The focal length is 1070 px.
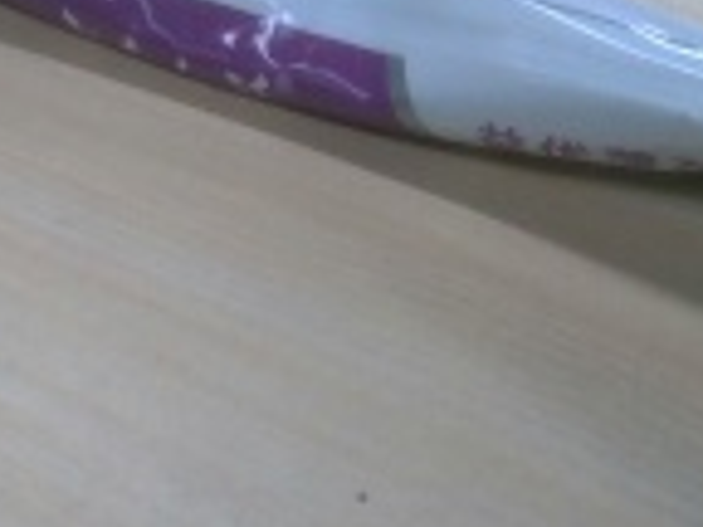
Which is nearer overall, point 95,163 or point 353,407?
point 353,407

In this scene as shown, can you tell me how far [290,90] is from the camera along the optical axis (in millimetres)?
193

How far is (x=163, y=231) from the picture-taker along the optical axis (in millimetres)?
183

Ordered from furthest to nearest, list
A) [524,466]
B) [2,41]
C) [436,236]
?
[2,41], [436,236], [524,466]

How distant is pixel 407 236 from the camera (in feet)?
0.599

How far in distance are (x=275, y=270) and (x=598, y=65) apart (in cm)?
6.0

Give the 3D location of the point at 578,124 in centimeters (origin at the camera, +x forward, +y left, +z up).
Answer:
(17.2, -3.5, 2.1)

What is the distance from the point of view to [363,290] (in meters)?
0.176

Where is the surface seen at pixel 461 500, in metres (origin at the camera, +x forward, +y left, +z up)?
(0.153, -0.016, -0.034)

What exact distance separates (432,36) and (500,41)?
0.038 feet

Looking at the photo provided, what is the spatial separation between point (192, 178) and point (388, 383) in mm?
55

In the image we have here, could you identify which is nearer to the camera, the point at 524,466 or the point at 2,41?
the point at 524,466

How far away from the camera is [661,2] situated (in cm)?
21.9

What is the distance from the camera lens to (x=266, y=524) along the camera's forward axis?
15.0 centimetres

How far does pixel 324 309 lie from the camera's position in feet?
0.568

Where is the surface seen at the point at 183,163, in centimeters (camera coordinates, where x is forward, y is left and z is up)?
(19.3, 3.1, 1.8)

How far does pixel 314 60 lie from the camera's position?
7.38 inches

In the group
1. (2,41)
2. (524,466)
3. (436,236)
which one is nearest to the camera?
(524,466)

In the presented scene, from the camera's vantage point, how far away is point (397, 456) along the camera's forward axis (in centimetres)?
15.7

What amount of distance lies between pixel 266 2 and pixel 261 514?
9.1 centimetres

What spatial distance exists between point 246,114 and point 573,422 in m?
0.084

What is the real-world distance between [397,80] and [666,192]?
0.050m

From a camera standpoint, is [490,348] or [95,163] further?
[95,163]
